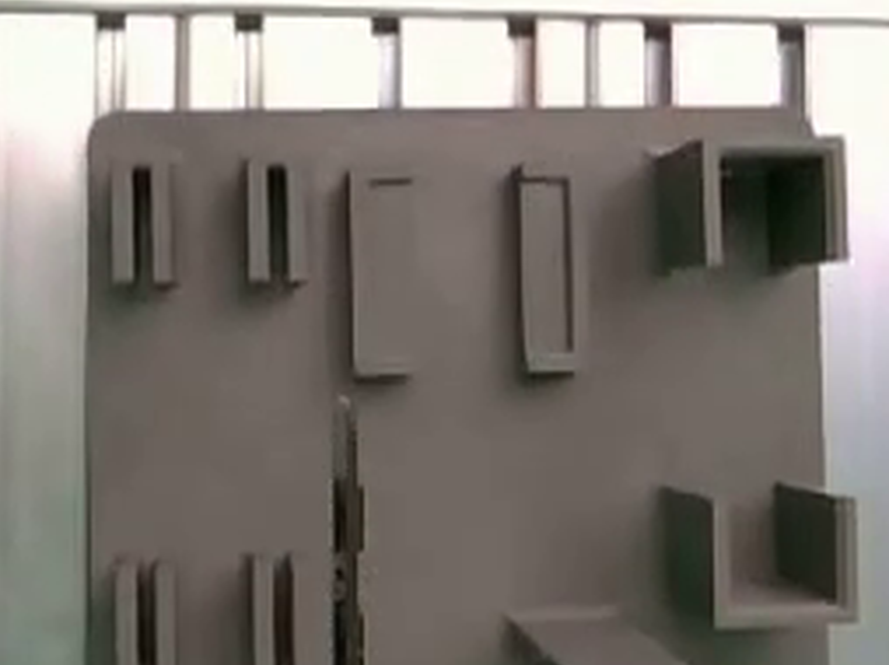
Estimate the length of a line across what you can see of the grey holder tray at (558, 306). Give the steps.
Real span ~ 20.2 cm
Opposite edges: (91, 529), (853, 523)
Span in the image = sqrt((853 - 91)**2 + (529 - 523)**2) = 762 px
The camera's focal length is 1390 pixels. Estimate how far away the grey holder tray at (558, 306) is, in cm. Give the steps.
Depth = focal length * real span / span in the image = 1390 * 20.2 / 762 = 36.8 cm
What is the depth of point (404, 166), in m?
0.388
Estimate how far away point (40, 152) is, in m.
0.394
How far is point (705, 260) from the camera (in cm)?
35.6
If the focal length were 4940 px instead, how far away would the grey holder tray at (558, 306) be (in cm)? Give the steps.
Depth = focal length * real span / span in the image = 4940 * 20.2 / 762 = 131.0 cm
